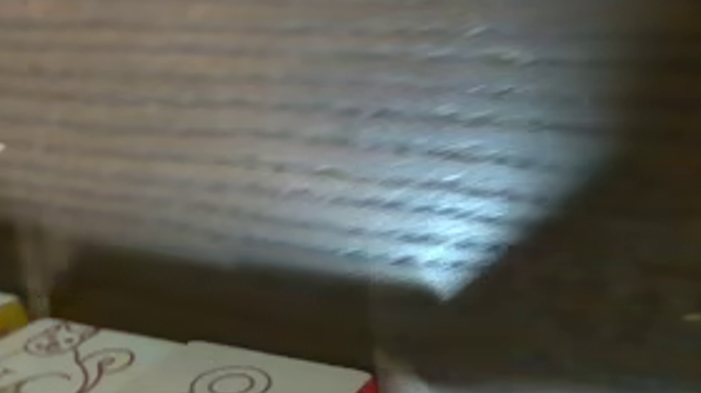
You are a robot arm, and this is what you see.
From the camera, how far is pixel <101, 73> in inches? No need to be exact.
5
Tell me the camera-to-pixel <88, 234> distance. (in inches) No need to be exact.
5
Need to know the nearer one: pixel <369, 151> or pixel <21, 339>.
pixel <369, 151>
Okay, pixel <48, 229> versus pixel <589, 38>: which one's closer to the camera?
pixel <589, 38>
